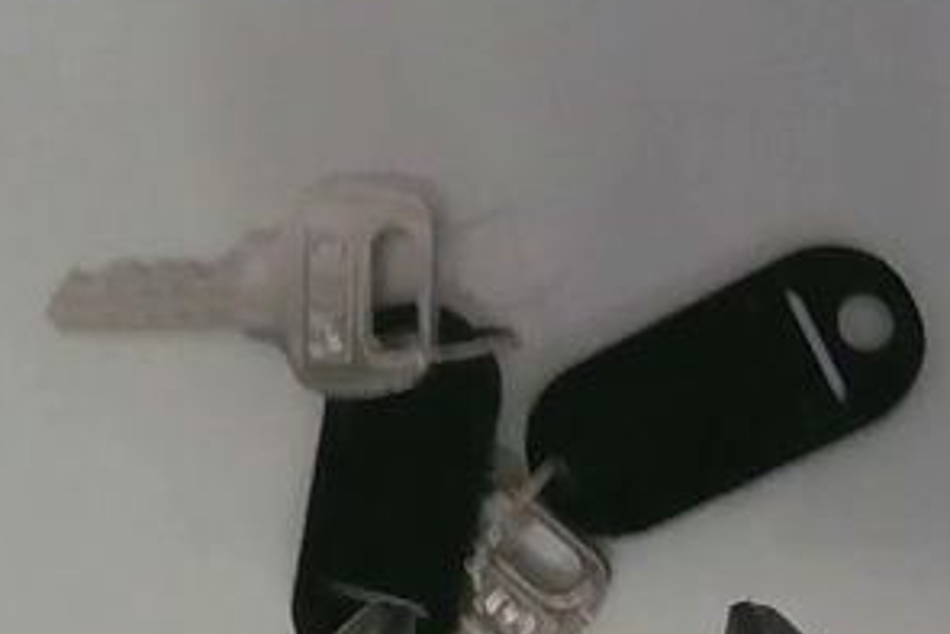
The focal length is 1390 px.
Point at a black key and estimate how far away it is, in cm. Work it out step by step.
Location: (774, 368)
Opposite edges: (555, 476), (909, 299)
Span in pixels = √((909 - 555)² + (476 - 299)²) = 396 px
Real span ≈ 4.5 cm
Depth = focal length · real span / span in pixels = 1390 · 4.5 / 396 = 15.8 cm
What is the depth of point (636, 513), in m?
0.16
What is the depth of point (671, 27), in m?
0.16
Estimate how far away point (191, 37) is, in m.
0.17
